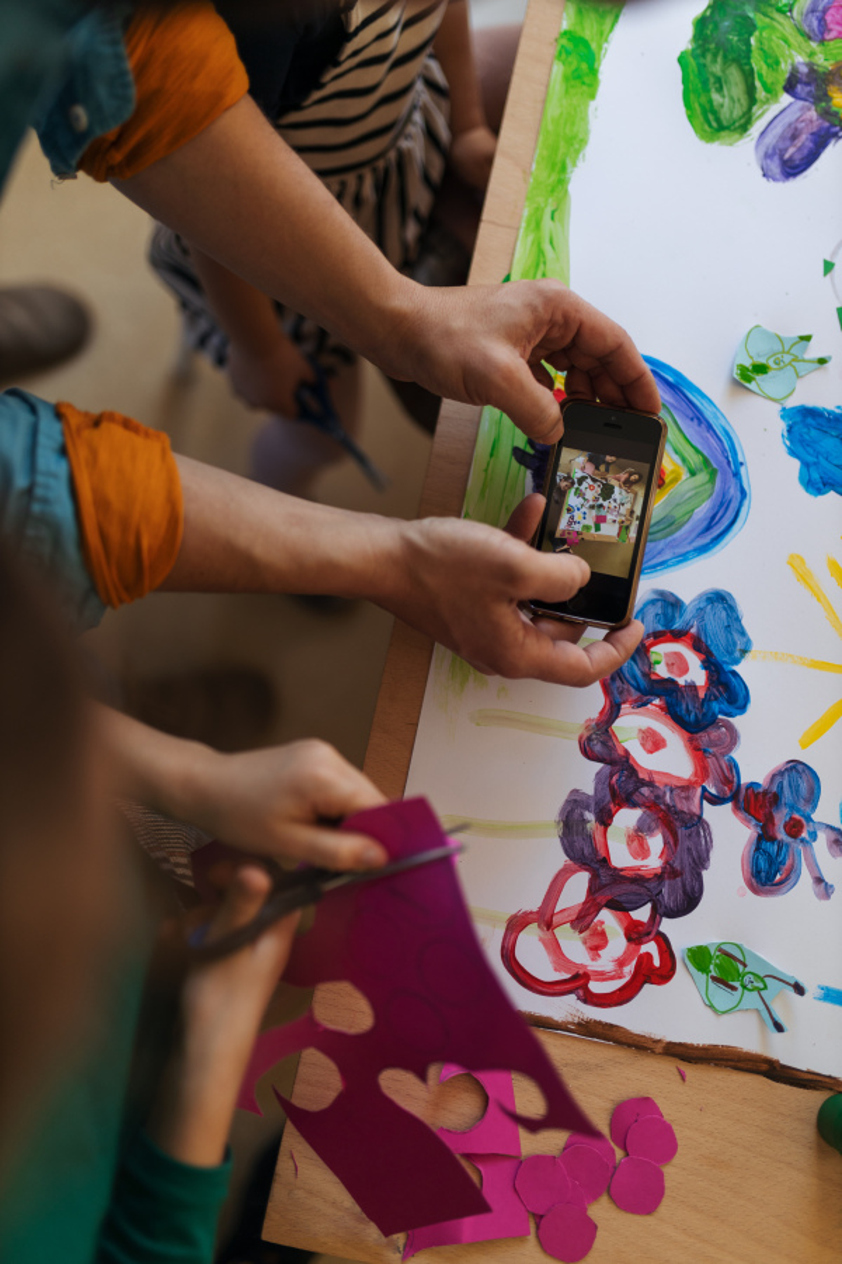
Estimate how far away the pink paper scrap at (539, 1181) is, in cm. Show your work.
Opposite edges: (541, 1154), (541, 1215)
Actual size ≈ 3.9 cm
Apparent size = 1215 − 1154 = 61 px
Focal length ≈ 810 px
Depth = focal length × actual size / apparent size = 810 × 3.9 / 61 = 51.8 cm
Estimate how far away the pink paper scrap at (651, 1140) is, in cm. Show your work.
Opposite edges: (625, 1141), (677, 1141)
Actual size ≈ 3.4 cm
Apparent size = 677 − 625 = 52 px
Depth = focal length × actual size / apparent size = 810 × 3.4 / 52 = 53.0 cm
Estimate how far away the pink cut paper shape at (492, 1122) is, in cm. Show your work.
Opposite edges: (478, 1071), (478, 1154)
Actual size ≈ 5.4 cm
Apparent size = 1154 − 1071 = 83 px
Depth = focal length × actual size / apparent size = 810 × 5.4 / 83 = 52.7 cm
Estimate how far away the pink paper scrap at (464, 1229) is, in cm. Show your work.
Opposite edges: (408, 1232), (529, 1232)
Actual size ≈ 7.6 cm
Apparent size = 529 − 408 = 121 px
Depth = focal length × actual size / apparent size = 810 × 7.6 / 121 = 50.9 cm
